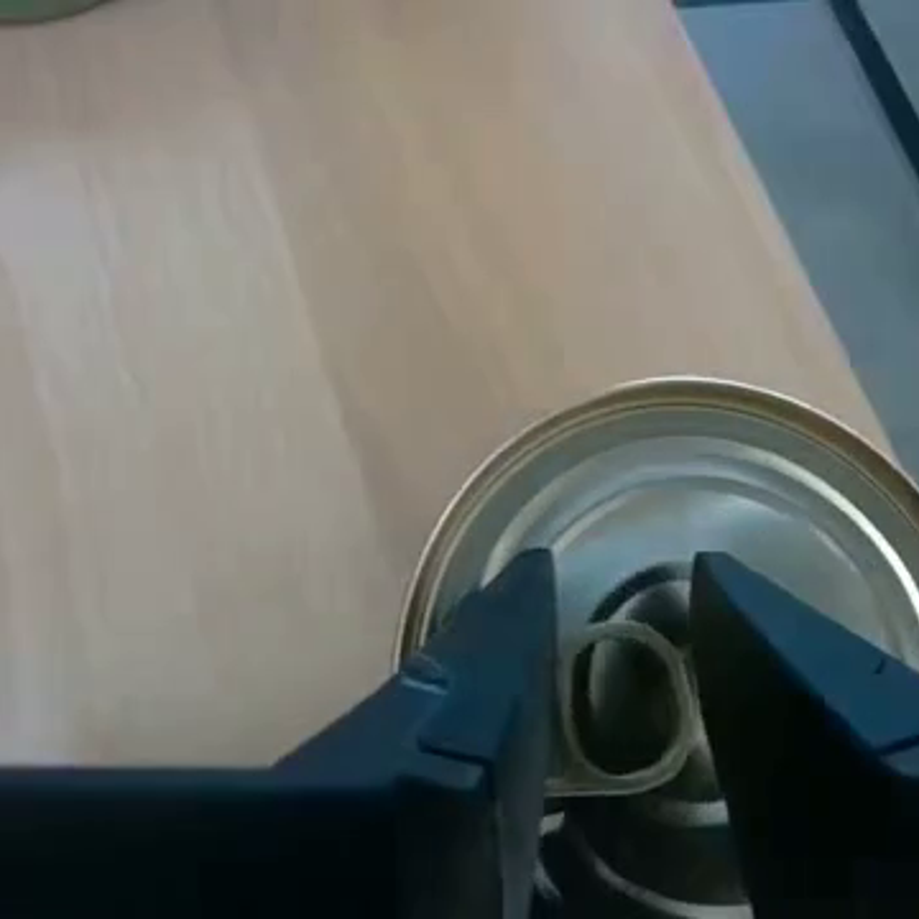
Right now, the gold-topped can located at <820, 524> is 1.0 inches from the gripper tips.
